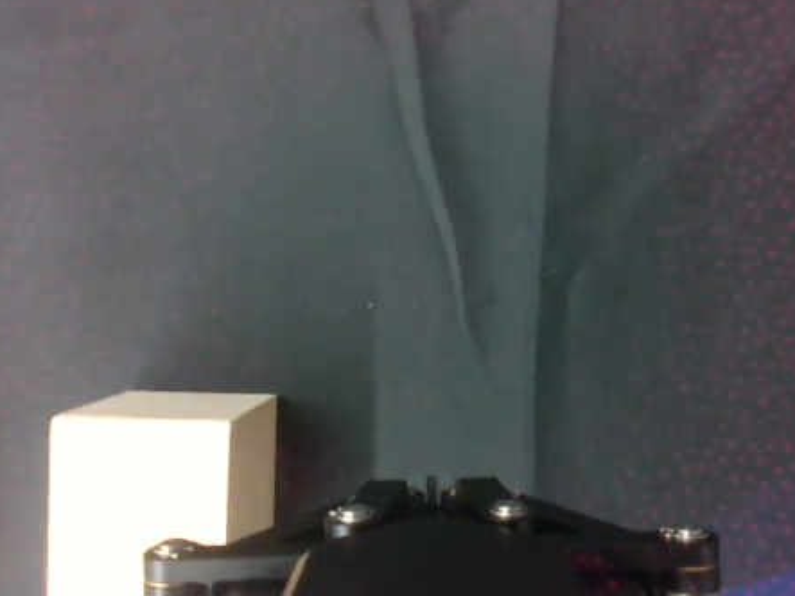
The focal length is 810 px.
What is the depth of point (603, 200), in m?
0.310
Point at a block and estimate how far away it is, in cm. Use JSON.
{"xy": [160, 453], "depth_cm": 25.9}
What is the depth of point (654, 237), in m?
0.309
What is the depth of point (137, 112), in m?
0.322
